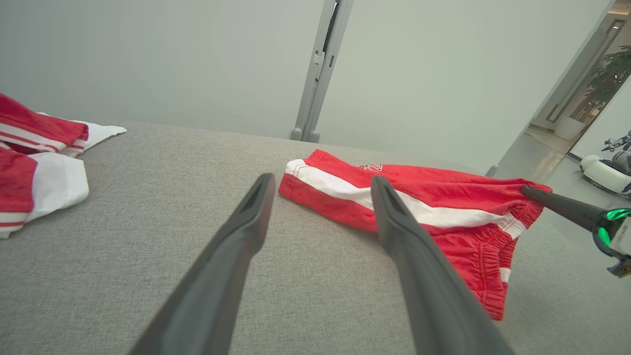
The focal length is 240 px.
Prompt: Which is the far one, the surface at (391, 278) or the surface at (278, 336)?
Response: surface at (391, 278)

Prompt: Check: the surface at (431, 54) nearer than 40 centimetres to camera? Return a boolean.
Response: False

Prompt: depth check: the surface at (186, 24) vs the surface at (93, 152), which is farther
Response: surface at (186, 24)

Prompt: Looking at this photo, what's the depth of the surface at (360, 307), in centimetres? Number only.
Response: 22.6

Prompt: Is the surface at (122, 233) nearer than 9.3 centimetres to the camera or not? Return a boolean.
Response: False

